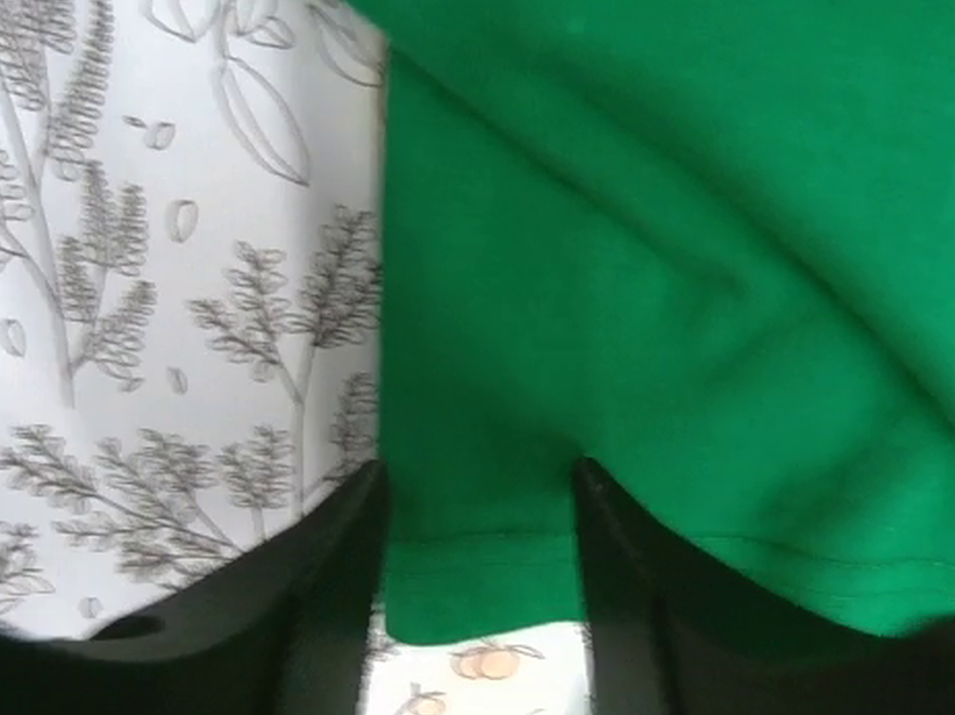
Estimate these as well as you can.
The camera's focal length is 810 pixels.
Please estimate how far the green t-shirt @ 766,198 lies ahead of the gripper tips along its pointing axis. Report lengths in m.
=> Approx. 0.006 m
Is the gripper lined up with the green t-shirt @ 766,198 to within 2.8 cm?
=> No
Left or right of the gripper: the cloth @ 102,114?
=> Left
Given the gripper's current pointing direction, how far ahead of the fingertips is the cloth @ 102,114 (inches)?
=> Approx. 0.9 in
